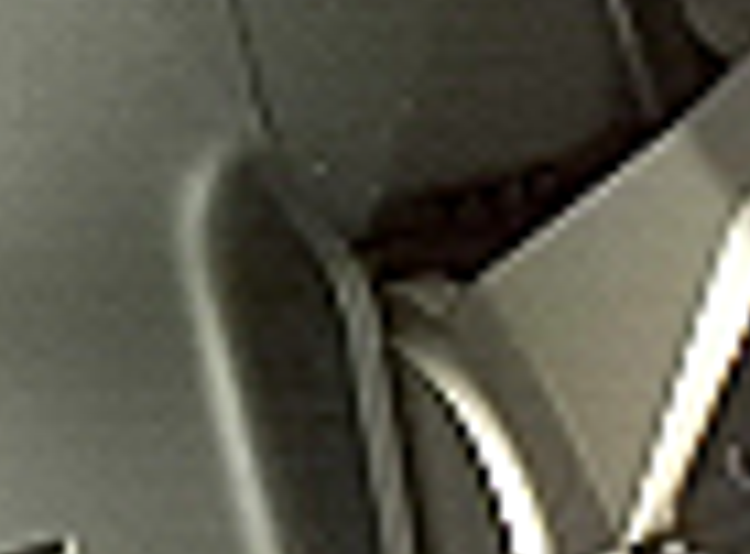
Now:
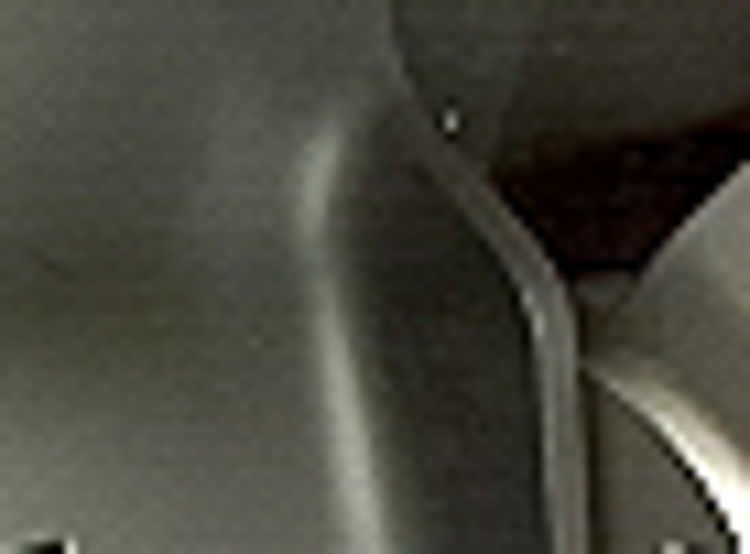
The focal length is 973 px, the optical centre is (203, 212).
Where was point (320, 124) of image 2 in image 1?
[199, 169]
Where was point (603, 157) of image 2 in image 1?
[448, 191]
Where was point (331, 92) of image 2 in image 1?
[208, 146]
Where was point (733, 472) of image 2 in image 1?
[469, 403]
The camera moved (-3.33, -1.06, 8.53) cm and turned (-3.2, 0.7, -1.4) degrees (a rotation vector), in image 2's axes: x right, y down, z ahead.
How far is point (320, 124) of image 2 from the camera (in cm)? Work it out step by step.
Same point in image 1: (199, 169)
Lens distortion: small
Without the rotation = (199, 169) rotated by (3.2, -0.7, 1.4) degrees = (189, 114)
Disparity in x = 189 - 320 = -131 px
Pixels from centre = 189 - 203 = -14 px
Depth = (focal length * move right - pixels from centre * move ahead) / disparity = (973 * (-3.33) - (-14) * 8.53) / (-131) = (-3240.09 - (-119.42)) / (-131) = -3120.67 / (-131) = 23.8 cm
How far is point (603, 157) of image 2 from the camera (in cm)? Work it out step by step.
Same point in image 1: (448, 191)
Lens distortion: small
Without the rotation = (448, 191) rotated by (3.2, -0.7, 1.4) degrees = (437, 143)
Disparity in x = 437 - 603 = -166 px
Pixels from centre = 437 - 203 = 234 px
Depth = (focal length * move right - pixels from centre * move ahead) / disparity = (973 * (-3.33) - 234 * 8.53) / (-166) = (-3240.09 - 1996.02) / (-166) = -5236.11 / (-166) = 31.5 cm
